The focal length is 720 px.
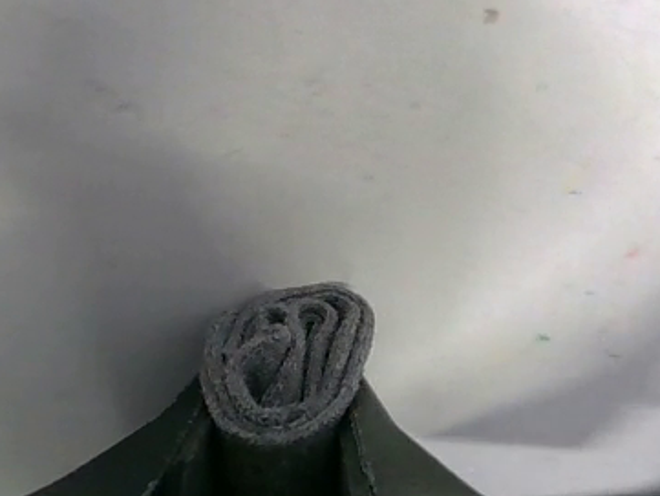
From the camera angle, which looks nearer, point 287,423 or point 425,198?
point 287,423

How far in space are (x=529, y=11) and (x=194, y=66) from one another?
0.075 meters

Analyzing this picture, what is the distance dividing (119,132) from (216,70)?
19mm

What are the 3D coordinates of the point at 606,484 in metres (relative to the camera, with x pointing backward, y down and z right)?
(-0.294, 0.099, 0.115)

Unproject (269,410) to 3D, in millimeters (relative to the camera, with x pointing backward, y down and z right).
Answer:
(-119, 28, -10)

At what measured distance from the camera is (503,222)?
0.180 metres

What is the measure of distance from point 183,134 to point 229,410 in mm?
48

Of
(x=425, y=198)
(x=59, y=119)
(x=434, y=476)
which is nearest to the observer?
(x=434, y=476)

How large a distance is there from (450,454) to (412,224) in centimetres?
9.0

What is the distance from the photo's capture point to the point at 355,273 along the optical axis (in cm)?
16.1

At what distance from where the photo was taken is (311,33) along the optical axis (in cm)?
12.8

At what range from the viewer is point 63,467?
142mm

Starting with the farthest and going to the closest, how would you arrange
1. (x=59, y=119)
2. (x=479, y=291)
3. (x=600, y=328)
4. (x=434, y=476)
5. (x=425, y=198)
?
(x=600, y=328), (x=479, y=291), (x=425, y=198), (x=59, y=119), (x=434, y=476)

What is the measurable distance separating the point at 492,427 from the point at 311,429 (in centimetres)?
12.3

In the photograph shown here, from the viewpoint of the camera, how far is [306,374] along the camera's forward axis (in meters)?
0.132

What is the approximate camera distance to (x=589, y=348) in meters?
0.233

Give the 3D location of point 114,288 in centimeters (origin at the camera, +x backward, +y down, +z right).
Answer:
(-13.0, 0.7, -4.0)

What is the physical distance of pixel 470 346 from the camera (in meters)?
0.197

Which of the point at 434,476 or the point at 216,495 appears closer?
the point at 434,476

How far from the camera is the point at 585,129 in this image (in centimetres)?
18.1

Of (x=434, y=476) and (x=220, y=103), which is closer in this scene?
(x=434, y=476)

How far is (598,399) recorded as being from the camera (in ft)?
0.832
